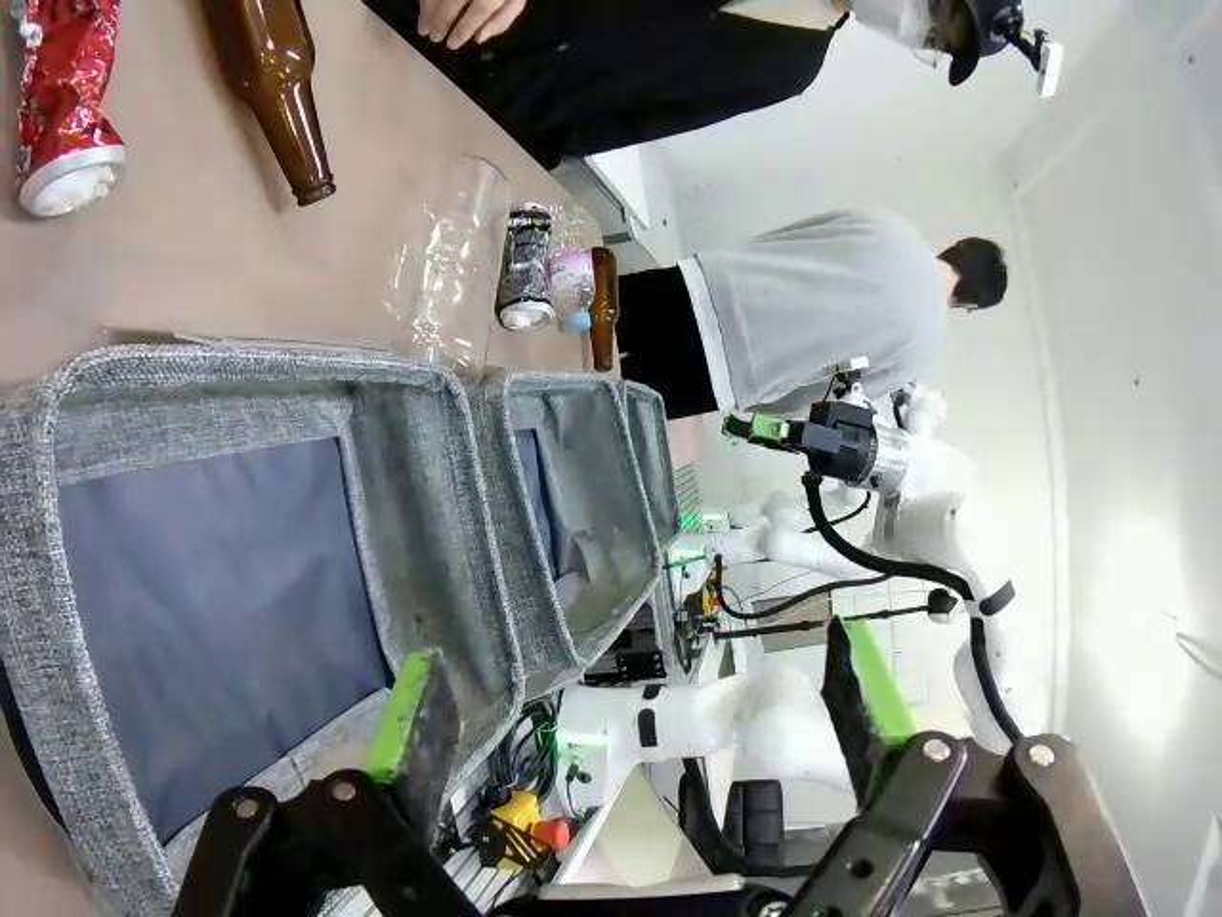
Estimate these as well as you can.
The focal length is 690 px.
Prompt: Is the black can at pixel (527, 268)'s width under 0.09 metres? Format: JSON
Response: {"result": true}

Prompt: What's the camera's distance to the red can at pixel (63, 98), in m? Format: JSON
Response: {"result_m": 0.174}

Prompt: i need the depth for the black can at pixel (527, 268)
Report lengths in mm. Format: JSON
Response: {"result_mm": 682}

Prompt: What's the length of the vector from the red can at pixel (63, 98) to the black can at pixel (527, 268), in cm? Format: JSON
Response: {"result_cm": 52.6}

